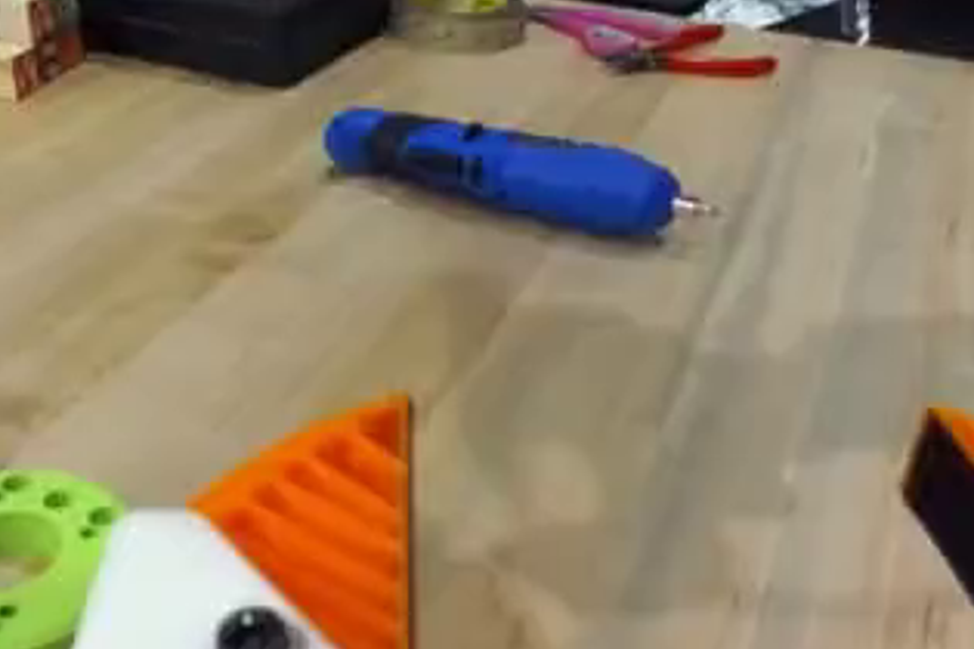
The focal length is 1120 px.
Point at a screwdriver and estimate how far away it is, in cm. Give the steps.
Pixel: (598, 190)
Edges: (327, 143), (711, 207)
Apparent size = sqrt((711 - 327)^2 + (207 - 143)^2) = 389 px
Actual size: about 22.2 cm
Distance = focal length * actual size / apparent size = 1120 * 22.2 / 389 = 63.9 cm
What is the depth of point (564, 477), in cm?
44.2
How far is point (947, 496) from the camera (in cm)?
18.1
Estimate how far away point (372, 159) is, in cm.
65.2
